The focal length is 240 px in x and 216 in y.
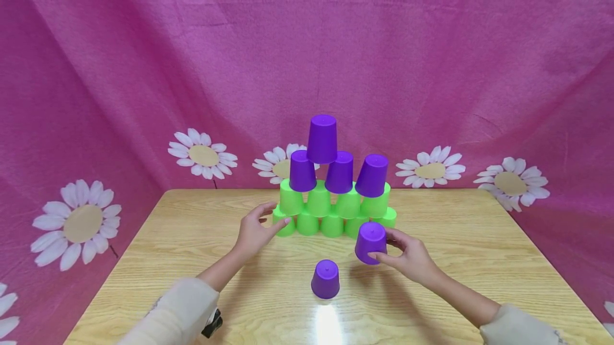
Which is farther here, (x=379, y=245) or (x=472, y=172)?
(x=472, y=172)

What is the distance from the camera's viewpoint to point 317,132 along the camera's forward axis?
420 millimetres

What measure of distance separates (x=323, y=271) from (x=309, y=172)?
21.1 centimetres

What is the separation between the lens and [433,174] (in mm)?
674

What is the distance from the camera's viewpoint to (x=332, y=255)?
56.6 centimetres

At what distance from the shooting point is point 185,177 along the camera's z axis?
714 millimetres

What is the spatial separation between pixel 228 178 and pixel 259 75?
355 mm

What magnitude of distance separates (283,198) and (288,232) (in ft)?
0.424

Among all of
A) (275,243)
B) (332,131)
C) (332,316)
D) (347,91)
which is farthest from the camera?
(275,243)

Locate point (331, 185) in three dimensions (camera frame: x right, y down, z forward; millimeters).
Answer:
(59, 30, 499)

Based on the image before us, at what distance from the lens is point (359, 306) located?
1.561ft

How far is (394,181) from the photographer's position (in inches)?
28.39

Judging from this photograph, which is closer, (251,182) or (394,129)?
(394,129)

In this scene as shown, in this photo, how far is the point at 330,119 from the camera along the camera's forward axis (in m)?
0.414

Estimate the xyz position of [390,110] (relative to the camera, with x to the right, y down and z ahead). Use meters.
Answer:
(0.194, -0.154, 0.534)

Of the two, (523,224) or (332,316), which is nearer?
(332,316)

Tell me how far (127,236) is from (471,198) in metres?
0.925

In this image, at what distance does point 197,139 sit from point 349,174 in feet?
1.300

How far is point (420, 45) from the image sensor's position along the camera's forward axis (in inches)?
16.72

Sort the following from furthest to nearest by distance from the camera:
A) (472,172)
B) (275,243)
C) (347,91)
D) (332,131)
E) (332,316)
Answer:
(472,172) → (275,243) → (347,91) → (332,316) → (332,131)

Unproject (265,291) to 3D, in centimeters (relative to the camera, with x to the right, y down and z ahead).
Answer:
(-8.0, 27.6, 50.6)

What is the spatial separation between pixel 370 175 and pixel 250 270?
13.78 inches

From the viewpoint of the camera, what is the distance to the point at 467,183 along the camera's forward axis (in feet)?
2.307
